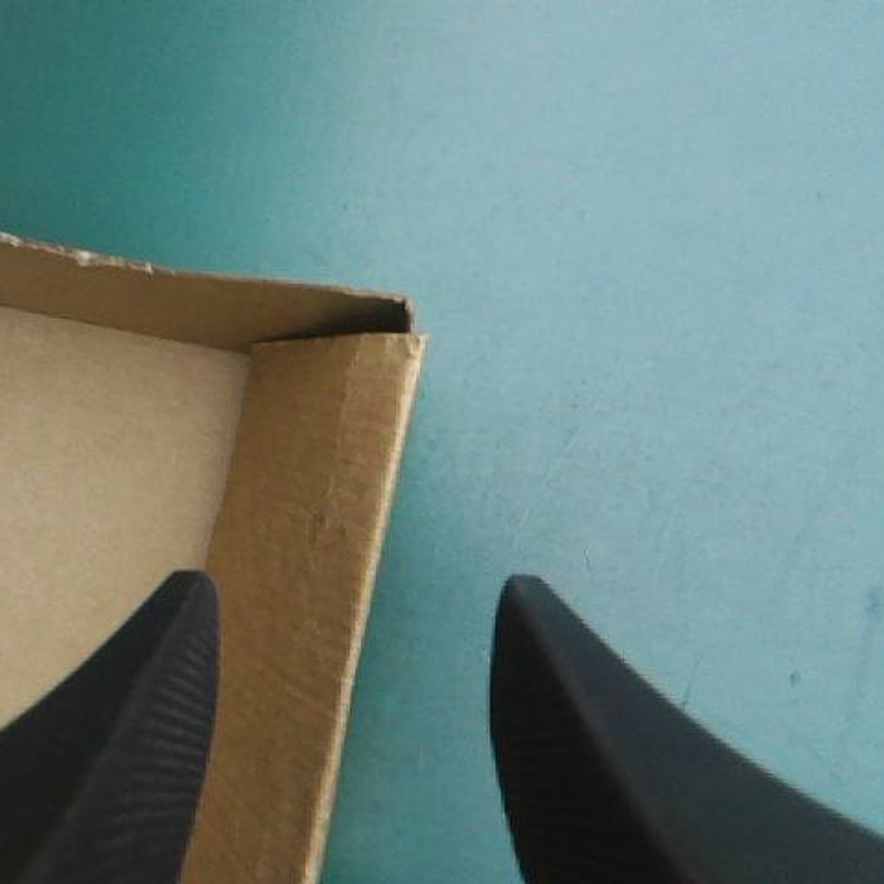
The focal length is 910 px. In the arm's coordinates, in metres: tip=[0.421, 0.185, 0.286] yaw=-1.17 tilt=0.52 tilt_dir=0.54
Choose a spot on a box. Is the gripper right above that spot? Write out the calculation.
Box: pixel (11, 431)
Spot straight below the gripper: (387, 577)
Offset right in the picture ≈ -0.132 m
Offset up in the picture ≈ 0.047 m
Picture right, in the arm's axes = (cos(yaw), sin(yaw)) = (cos(-1.17), sin(-1.17)) = (0.390, -0.921)
Picture up, in the arm's axes = (-sin(yaw), cos(yaw)) = (0.921, 0.390)
Move = offset right × picture right + offset up × picture up = -0.132 × (0.390, -0.921) + 0.047 × (0.921, 0.390) = (-0.008, 0.140) m
Target = tip + move = (0.421, 0.185) + (-0.008, 0.140) = (0.413, 0.325) m
Distance to move = √((-0.008)² + 0.140²) = 0.140 m
Lined up (within 0.02 m)? 0.140 ≥ 0.02, so no
